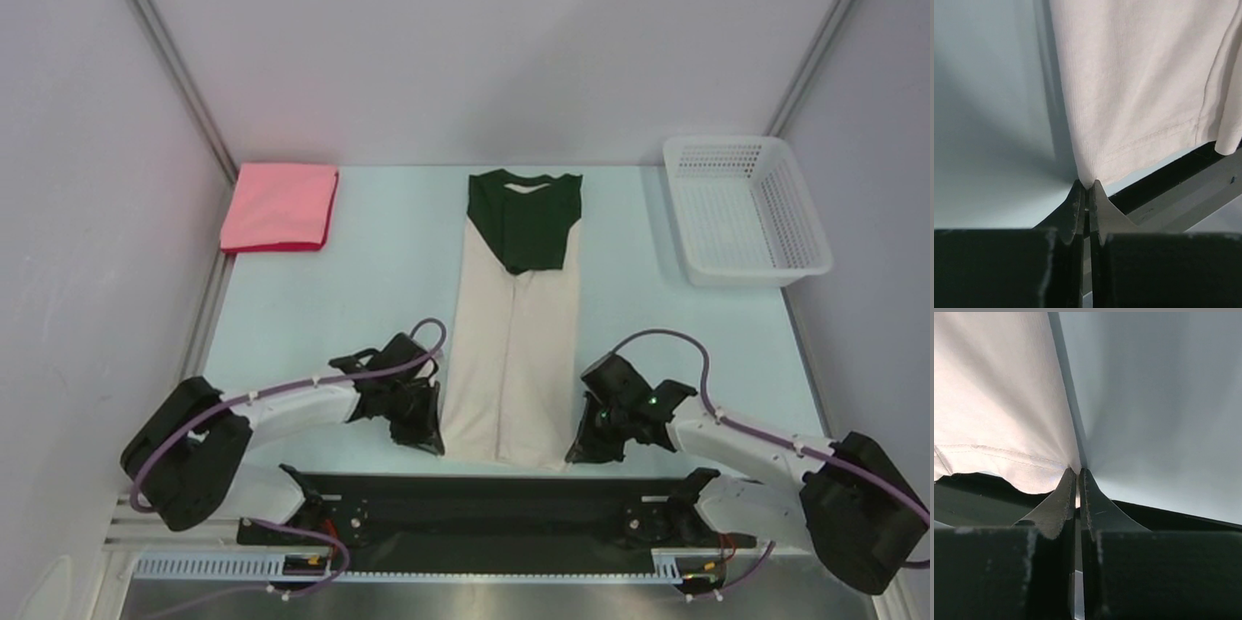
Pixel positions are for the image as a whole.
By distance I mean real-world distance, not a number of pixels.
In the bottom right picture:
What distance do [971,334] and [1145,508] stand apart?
0.147 m

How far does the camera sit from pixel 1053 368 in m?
0.126

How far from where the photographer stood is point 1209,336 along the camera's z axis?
89 mm

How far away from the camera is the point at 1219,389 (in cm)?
9.9

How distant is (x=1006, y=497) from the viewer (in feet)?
0.733

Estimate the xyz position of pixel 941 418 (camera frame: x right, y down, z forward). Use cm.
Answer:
(-11.5, -3.7, 19.1)

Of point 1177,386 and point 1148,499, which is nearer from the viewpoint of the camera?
point 1177,386

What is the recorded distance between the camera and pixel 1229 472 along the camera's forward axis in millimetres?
121

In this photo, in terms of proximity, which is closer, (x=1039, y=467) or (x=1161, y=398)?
(x=1161, y=398)

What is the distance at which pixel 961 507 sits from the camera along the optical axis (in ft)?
0.873

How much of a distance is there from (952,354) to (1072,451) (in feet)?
0.318

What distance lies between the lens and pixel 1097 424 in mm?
137

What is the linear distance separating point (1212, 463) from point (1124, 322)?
0.075 metres

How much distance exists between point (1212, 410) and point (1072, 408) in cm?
7.0

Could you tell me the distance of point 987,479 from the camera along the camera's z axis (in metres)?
0.236

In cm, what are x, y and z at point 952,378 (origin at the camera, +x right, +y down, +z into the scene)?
(-9.2, -5.9, 16.5)

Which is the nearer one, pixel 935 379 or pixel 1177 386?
pixel 1177 386
